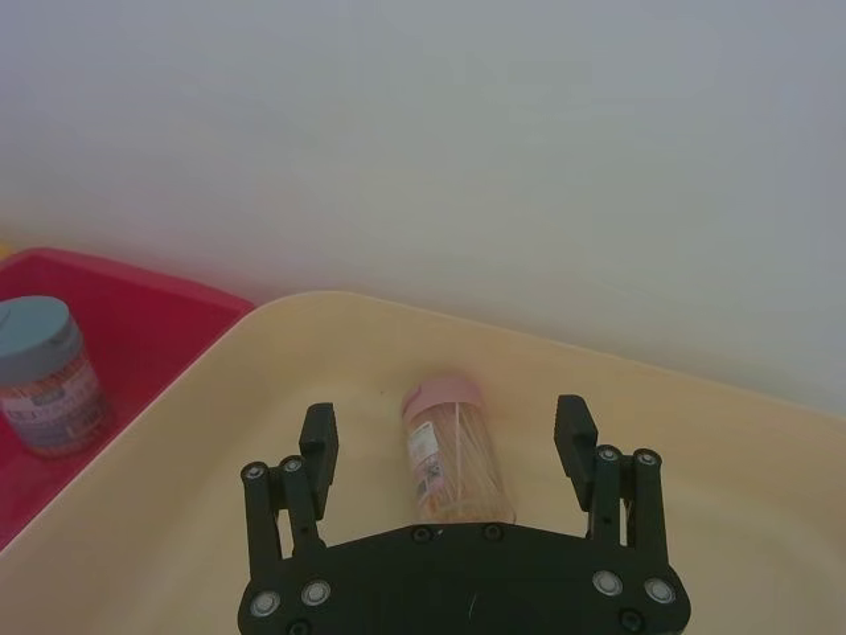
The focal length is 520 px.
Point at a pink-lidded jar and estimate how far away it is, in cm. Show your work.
Pixel: (451, 449)
Endpoints: (410, 461), (492, 446)
Size in the image = √((492 - 410)² + (461 - 446)²) = 83 px
True size ≈ 4.4 cm
Depth = focal length · true size / size in the image = 520 · 4.4 / 83 = 27.6 cm
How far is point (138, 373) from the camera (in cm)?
34.5
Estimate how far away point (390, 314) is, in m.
0.303
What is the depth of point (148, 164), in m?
0.332
